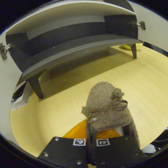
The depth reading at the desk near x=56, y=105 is 18.9 centimeters.
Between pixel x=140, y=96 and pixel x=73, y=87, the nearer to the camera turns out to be pixel x=140, y=96.
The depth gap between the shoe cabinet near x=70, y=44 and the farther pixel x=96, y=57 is 12.2 centimeters.
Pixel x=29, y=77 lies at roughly 13.7 centimeters from the camera.
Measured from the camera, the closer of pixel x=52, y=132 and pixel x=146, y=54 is pixel x=52, y=132.
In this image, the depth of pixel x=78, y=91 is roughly 20.8 centimeters.
